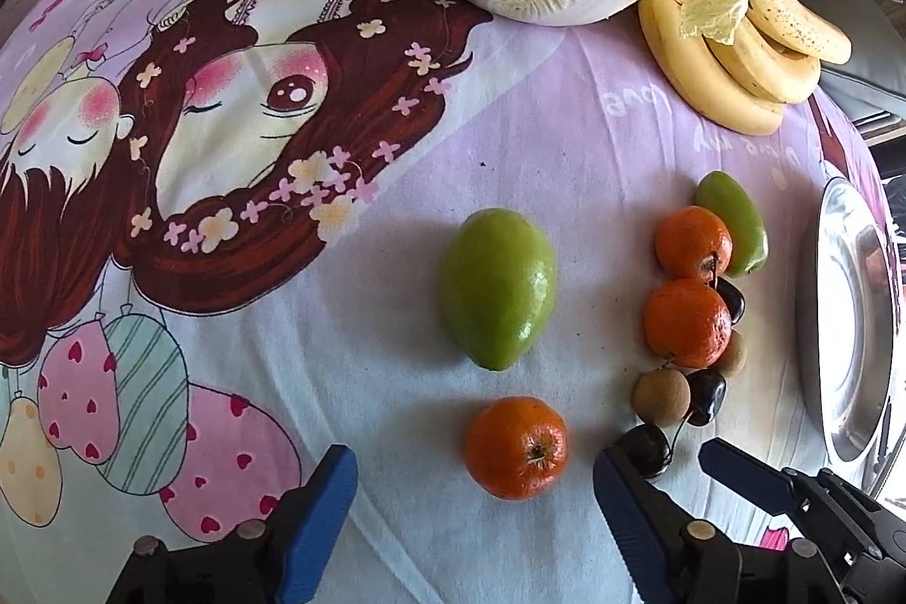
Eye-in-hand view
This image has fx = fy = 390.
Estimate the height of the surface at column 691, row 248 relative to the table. 2.1 cm
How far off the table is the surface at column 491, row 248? 2.7 cm
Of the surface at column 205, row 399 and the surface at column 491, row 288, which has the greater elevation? the surface at column 491, row 288
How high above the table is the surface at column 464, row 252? 2.2 cm
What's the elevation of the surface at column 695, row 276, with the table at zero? 1.7 cm
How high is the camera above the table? 14.1 cm
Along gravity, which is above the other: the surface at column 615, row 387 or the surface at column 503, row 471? the surface at column 503, row 471
